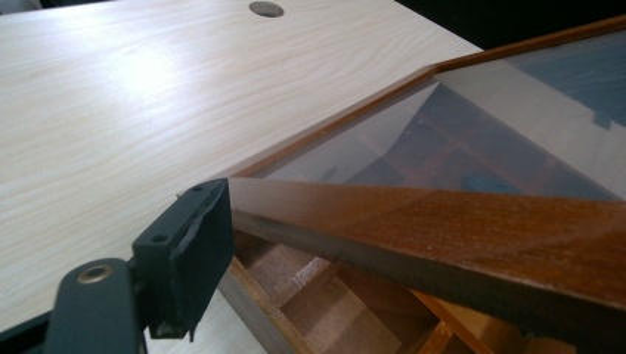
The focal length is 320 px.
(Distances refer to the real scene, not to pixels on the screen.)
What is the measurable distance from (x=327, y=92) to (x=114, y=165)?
0.708 ft

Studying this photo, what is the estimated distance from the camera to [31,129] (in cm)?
24.4

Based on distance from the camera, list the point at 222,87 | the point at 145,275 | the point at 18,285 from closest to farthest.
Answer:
the point at 145,275, the point at 18,285, the point at 222,87

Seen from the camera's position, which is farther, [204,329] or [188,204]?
[204,329]

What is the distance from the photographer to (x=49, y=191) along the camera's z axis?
0.215 m

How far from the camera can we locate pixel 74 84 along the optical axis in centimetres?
28.3

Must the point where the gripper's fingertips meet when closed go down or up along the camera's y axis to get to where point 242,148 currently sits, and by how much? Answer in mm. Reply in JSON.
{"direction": "up", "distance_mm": 31}

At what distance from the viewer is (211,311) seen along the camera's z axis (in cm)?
18.7

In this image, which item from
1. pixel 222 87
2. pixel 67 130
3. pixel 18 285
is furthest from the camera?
pixel 222 87

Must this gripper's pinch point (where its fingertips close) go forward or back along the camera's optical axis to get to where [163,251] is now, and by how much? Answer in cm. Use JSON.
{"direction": "back", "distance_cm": 4.6}

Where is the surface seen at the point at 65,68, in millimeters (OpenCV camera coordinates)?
(-228, -100, 293)

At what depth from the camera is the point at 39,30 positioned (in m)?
0.320

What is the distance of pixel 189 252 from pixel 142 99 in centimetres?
26.3

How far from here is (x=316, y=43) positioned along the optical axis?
414mm

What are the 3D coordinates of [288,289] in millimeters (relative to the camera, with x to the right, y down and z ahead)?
(-11, 54, 151)

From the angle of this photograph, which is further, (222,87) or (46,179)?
(222,87)

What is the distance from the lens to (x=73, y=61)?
0.990 ft

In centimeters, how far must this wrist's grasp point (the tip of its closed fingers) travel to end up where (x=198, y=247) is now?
5.3

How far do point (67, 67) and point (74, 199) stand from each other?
0.517 ft

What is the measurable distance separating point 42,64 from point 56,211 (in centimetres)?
17.2

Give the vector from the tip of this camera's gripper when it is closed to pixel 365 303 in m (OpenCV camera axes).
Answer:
(0.024, 0.074, 0.091)

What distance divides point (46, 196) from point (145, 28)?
0.767ft

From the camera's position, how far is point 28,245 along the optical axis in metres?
0.191

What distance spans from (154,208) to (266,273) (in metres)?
0.092

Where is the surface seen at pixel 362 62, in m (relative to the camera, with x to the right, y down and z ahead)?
(0.065, -0.145, 0.406)

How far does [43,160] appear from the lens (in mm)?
229

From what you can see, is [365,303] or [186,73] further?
[186,73]
